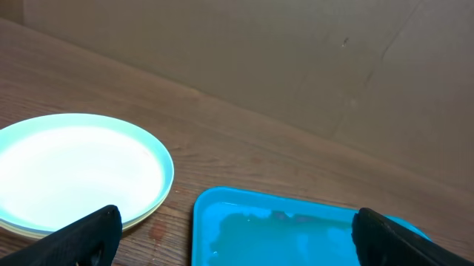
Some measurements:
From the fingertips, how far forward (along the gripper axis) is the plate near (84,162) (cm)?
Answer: approximately 17.2 cm
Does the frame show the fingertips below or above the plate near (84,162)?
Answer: below
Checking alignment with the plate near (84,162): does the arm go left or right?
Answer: left
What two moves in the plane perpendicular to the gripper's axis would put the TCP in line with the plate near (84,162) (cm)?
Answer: 18.5 cm to the left, 8.5 cm down
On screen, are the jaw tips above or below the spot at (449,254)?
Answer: above
